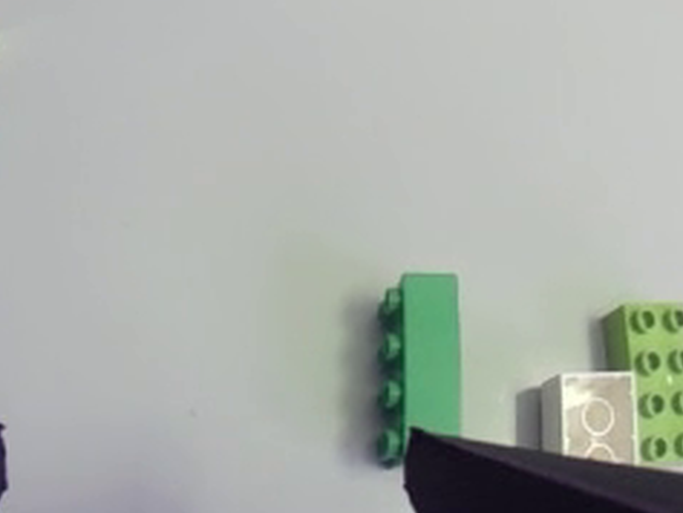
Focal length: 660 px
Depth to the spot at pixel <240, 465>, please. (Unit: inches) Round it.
About 9 inches
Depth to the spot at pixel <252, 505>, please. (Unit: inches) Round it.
About 8 inches
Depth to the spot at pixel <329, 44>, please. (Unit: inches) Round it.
About 11 inches
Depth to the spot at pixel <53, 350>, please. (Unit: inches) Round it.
About 9 inches
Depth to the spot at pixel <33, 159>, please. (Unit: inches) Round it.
About 10 inches
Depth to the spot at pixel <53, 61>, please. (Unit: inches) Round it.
About 11 inches
